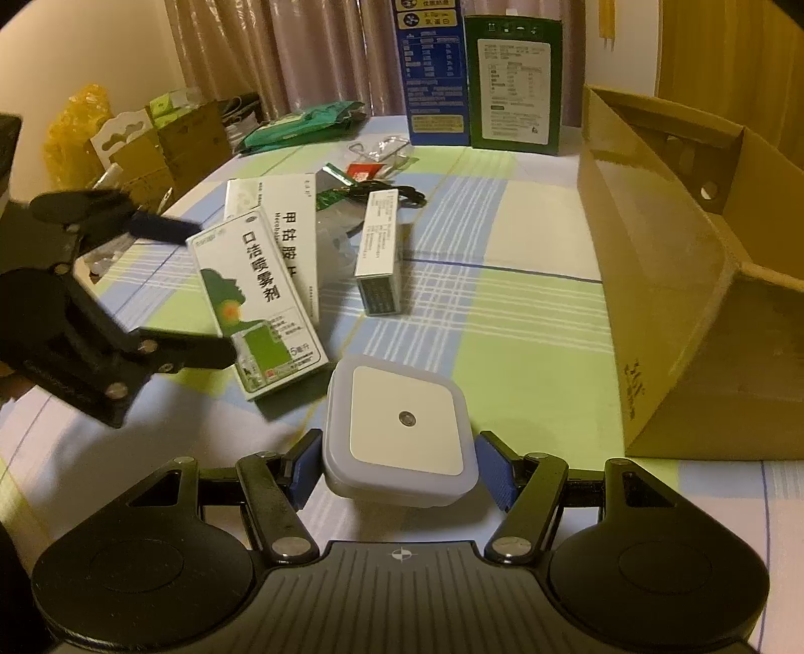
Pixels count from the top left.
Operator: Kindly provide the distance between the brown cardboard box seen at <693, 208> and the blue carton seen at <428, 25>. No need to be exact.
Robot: around 18 inches
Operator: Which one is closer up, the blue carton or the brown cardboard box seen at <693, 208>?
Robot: the brown cardboard box
